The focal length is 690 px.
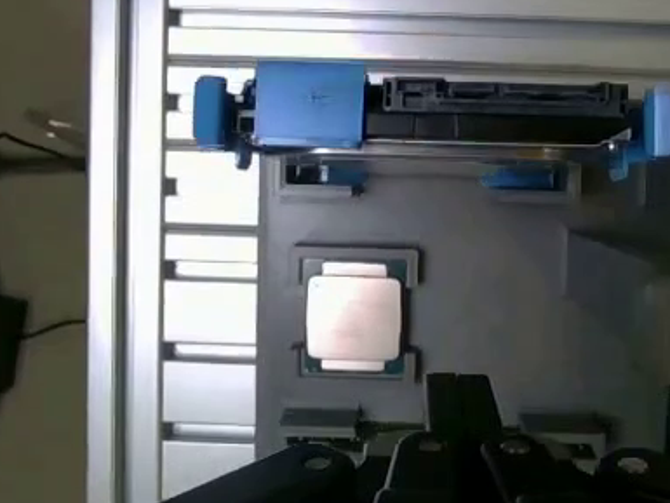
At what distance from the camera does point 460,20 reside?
0.313 m

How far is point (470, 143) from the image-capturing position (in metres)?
0.164

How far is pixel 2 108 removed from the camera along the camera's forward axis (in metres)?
1.245

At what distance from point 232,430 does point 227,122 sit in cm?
21.3

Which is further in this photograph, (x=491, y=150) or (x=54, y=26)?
(x=54, y=26)

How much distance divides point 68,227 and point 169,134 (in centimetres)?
98.2

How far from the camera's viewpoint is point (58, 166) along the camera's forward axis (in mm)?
683

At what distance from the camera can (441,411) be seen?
0.438ft

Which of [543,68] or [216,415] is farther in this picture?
[216,415]

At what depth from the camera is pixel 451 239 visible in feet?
1.028

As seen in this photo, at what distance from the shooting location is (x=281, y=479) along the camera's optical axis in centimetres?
10.1

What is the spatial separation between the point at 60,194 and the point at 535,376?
1092mm

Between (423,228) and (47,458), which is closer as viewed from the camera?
(423,228)

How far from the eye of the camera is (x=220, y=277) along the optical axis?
0.340 m

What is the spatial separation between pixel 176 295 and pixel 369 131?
20.0 centimetres

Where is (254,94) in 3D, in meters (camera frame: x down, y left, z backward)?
(-0.042, 0.021, -0.183)

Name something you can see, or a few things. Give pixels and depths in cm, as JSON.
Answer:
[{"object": "hard drive", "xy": [502, 103], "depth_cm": 16.2}, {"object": "holder", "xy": [545, 298], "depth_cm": 31.1}, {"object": "processor", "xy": [355, 312], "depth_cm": 30.9}]

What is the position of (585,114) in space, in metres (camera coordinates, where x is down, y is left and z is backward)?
(-0.034, -0.062, -0.161)
